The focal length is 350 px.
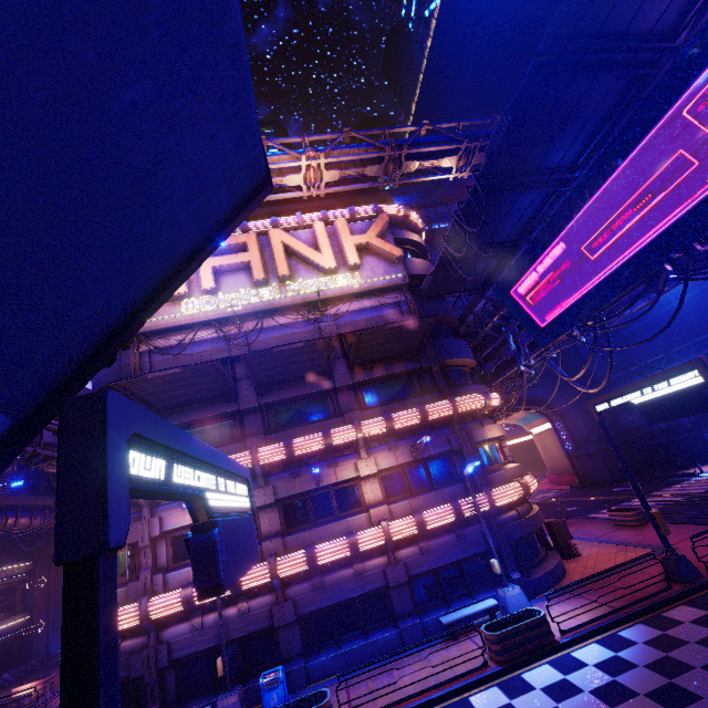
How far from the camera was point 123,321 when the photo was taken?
4.05 m

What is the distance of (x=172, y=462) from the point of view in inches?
131

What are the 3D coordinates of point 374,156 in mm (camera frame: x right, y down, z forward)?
(1200, -11575, 20750)

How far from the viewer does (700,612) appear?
11539mm

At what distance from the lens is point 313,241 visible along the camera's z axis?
70.0 feet

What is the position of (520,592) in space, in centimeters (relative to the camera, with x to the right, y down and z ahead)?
(689, 987, 1466)

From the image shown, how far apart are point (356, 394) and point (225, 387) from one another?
6.84 metres

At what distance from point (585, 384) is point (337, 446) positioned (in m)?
40.7

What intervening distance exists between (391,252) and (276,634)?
19.5 metres

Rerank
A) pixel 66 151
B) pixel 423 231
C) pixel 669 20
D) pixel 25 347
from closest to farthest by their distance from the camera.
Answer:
pixel 66 151 → pixel 25 347 → pixel 669 20 → pixel 423 231

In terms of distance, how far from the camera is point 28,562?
116 ft

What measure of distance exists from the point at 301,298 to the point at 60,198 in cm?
1700

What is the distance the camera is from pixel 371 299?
827 inches

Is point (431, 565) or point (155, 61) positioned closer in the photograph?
point (155, 61)

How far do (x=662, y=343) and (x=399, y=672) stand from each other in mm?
42998

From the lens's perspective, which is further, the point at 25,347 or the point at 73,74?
the point at 25,347

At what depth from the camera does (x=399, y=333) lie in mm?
17125

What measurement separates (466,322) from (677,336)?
28.9 meters

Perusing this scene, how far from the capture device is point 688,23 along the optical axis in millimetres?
9680

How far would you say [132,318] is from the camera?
4137 millimetres

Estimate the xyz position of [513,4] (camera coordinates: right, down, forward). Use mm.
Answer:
(26120, -57030, 57844)

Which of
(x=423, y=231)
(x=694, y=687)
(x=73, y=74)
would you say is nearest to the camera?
(x=73, y=74)

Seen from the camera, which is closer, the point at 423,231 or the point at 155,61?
the point at 155,61
